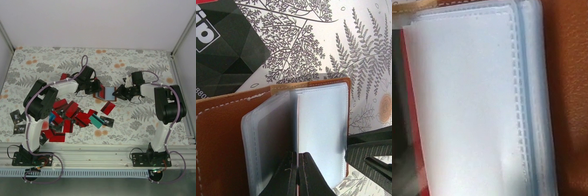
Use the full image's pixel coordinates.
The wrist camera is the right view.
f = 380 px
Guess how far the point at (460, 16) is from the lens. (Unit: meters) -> 0.100 m
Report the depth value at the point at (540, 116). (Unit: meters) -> 0.089 m
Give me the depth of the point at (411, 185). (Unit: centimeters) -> 13.1 cm
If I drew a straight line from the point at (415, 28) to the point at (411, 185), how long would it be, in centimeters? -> 5.3 cm
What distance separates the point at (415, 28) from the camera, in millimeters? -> 117 mm
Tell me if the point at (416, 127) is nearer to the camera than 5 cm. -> No
